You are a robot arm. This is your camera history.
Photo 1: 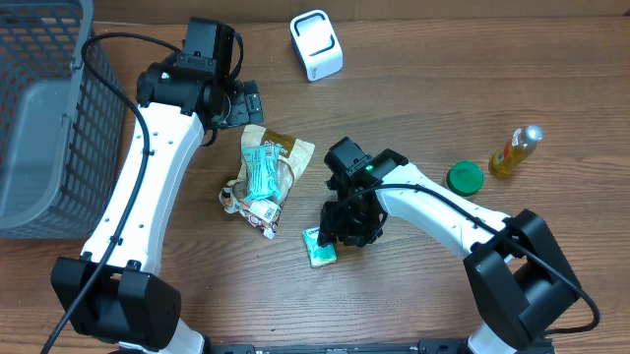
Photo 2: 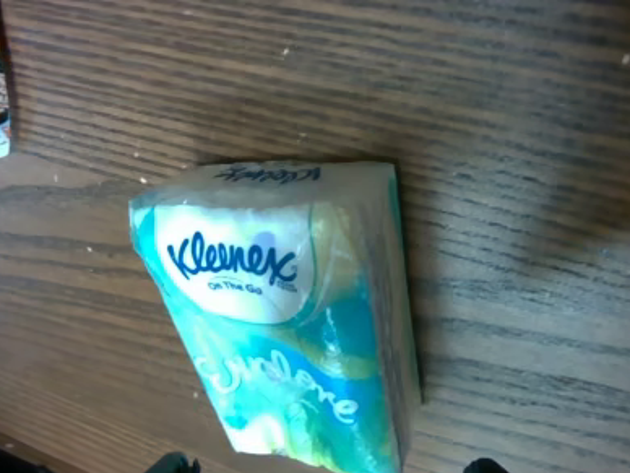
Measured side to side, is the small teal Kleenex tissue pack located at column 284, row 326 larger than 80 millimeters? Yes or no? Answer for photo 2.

no

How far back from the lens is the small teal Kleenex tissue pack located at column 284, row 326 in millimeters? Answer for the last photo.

approximately 105 millimeters

